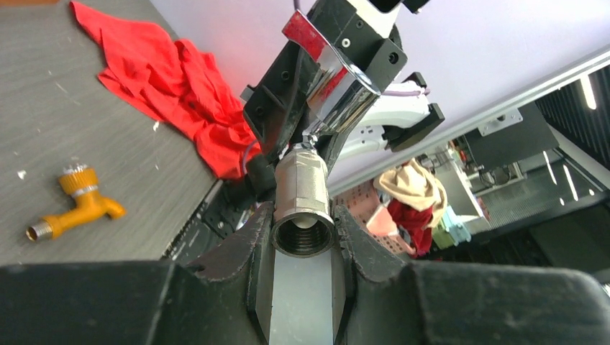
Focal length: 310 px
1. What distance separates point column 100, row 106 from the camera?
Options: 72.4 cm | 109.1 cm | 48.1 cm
48.1 cm
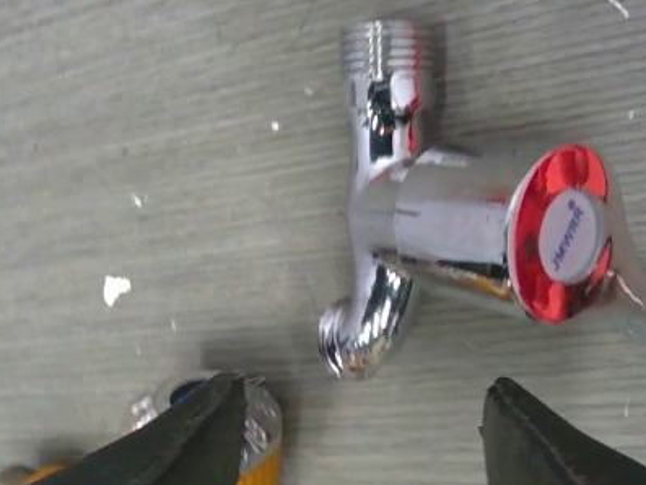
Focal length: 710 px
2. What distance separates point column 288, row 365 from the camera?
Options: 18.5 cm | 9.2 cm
18.5 cm
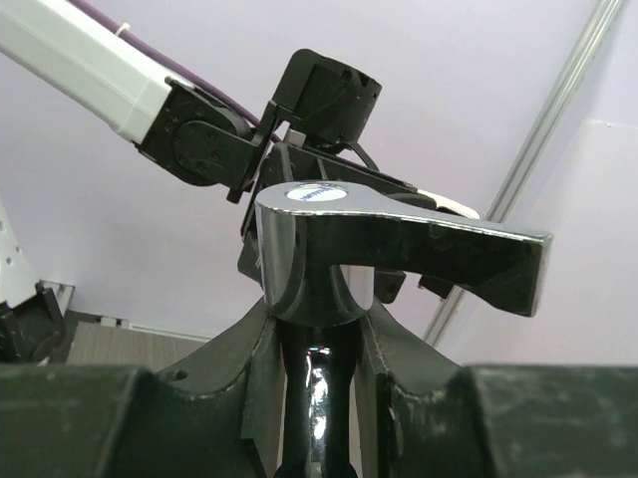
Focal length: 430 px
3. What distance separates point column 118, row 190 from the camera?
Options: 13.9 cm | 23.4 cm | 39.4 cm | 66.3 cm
66.3 cm
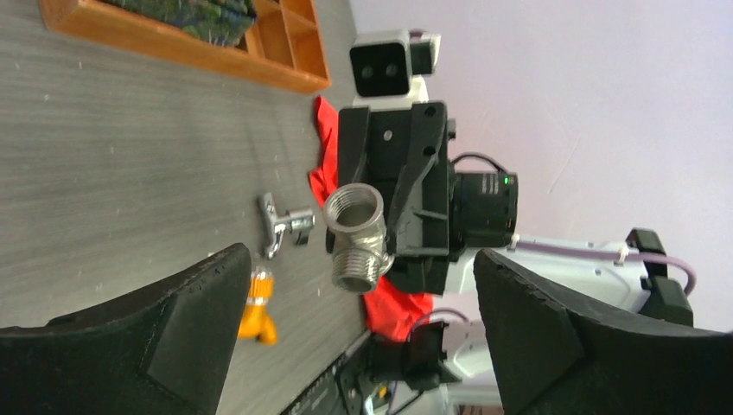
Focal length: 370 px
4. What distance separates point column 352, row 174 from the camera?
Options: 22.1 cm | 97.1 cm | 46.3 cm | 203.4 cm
22.1 cm
